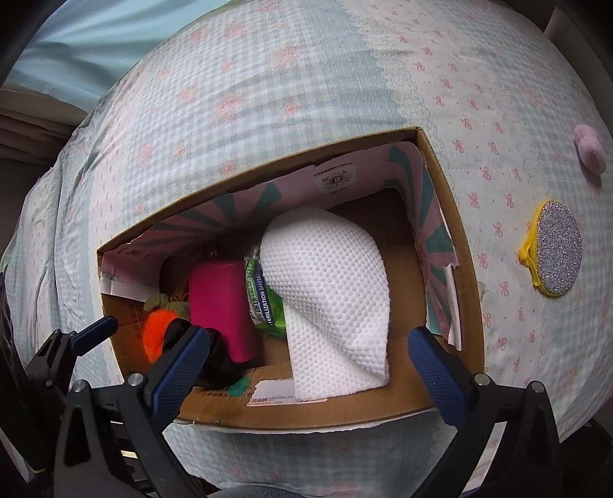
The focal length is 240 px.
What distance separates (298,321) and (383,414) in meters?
0.094

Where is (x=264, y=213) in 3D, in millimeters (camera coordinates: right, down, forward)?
(-37, -41, 194)

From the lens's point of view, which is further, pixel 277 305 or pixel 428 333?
pixel 277 305

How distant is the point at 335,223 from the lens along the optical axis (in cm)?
17.0

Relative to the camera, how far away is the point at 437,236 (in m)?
0.135

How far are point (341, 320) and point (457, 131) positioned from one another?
0.232 m

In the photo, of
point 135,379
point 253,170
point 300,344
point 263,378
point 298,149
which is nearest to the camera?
point 135,379

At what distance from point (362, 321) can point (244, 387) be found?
12.9 cm

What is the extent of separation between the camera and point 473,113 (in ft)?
0.586

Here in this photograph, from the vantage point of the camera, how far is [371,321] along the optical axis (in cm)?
13.2

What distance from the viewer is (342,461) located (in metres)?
0.208

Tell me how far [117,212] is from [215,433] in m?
0.395

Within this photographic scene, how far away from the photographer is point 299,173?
140 millimetres

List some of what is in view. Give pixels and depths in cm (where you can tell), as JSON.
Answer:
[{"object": "cardboard box", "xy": [448, 214], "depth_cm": 11.1}, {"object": "small pink pompom", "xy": [589, 148]}, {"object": "checked bedspread", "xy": [306, 95], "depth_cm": 22.6}, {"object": "orange pompom", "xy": [153, 331], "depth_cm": 19.8}, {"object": "green wipes pack", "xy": [268, 303], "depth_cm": 18.1}, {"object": "pink pouch", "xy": [222, 303], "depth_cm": 20.3}]

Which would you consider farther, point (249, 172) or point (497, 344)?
point (497, 344)

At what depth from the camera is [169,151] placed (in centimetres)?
27.4

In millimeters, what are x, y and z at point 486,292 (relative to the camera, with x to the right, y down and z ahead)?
(179, 30, 183)

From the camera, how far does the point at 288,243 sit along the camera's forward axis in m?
0.166
